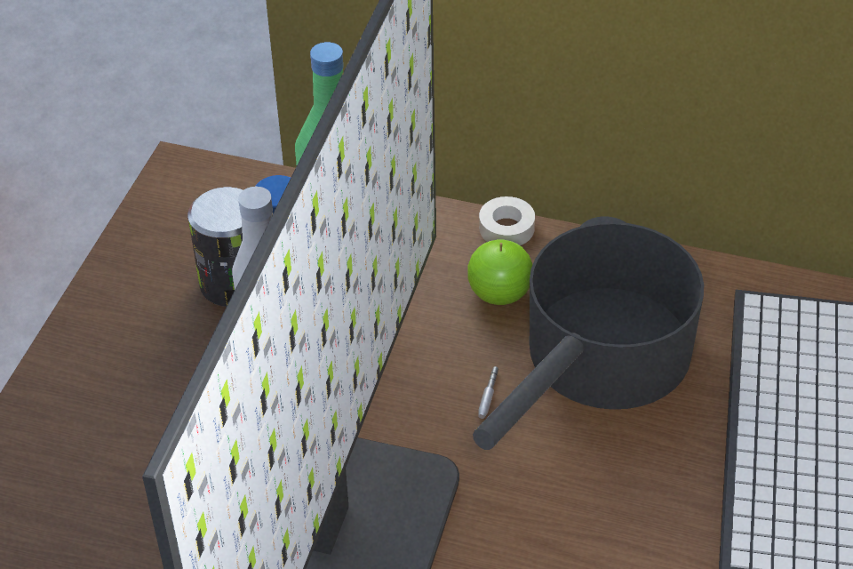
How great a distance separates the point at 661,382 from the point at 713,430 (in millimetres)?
68

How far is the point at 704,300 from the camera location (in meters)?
1.709

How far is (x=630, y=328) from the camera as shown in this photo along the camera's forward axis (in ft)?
5.504

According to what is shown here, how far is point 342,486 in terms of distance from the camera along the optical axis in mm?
1479

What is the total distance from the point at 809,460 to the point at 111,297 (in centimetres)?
73.5

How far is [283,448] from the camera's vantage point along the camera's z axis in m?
1.221

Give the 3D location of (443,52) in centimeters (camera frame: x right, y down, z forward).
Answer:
(2.3, -30.6, 214.7)

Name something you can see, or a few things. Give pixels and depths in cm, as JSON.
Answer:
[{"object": "keyboard", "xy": [789, 435], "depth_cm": 156.1}]

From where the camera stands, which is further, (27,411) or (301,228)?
(27,411)

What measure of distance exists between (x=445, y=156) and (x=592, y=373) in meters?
0.763

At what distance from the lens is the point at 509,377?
1.640m

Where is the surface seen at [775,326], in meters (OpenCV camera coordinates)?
(0.354, 0.043, 1.659)

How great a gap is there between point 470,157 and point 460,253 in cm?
52.4

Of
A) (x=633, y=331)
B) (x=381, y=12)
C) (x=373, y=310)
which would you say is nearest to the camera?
(x=381, y=12)

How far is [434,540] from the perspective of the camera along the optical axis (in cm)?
149.1

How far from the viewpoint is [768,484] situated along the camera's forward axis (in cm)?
152.2

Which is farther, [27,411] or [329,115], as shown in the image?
[27,411]

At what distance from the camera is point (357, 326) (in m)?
1.379
